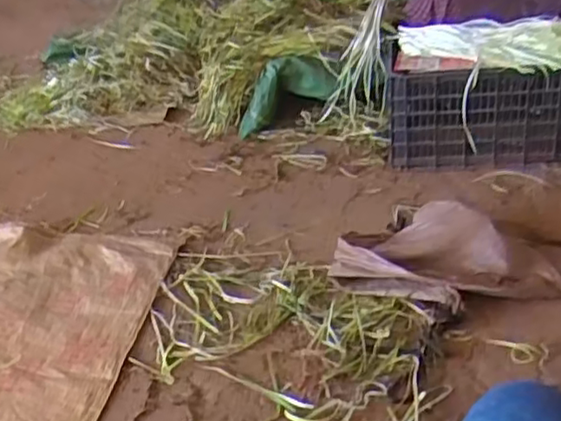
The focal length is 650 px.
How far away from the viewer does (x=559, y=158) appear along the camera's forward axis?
5.735 ft

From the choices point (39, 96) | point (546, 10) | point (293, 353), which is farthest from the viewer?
point (39, 96)

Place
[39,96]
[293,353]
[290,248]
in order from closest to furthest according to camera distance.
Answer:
1. [293,353]
2. [290,248]
3. [39,96]

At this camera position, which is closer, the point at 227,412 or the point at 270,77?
the point at 227,412

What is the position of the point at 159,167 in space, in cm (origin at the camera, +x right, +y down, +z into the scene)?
(-36.2, -13.0, 194.9)

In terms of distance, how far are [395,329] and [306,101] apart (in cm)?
109.4

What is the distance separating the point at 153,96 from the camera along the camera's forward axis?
2383 mm

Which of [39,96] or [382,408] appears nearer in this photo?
[382,408]

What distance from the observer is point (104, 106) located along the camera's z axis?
2.29 meters

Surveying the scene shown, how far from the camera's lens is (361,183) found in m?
1.79

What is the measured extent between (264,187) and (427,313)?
2.322 feet

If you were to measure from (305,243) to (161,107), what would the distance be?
104.1 cm

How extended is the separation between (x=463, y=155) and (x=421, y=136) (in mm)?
123

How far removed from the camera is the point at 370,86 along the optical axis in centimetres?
219.2

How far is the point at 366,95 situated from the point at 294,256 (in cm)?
92.0

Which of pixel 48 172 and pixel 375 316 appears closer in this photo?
pixel 375 316

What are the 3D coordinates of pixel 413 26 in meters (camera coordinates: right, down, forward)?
(0.387, -0.537, 1.910)

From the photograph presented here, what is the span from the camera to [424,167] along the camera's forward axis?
5.859ft

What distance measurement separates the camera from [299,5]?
2.14 meters

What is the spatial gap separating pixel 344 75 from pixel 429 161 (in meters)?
0.52

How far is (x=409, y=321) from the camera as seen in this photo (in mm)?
1237

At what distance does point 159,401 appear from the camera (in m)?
1.14

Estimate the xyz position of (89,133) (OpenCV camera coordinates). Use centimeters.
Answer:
(-64.7, -26.2, 219.7)
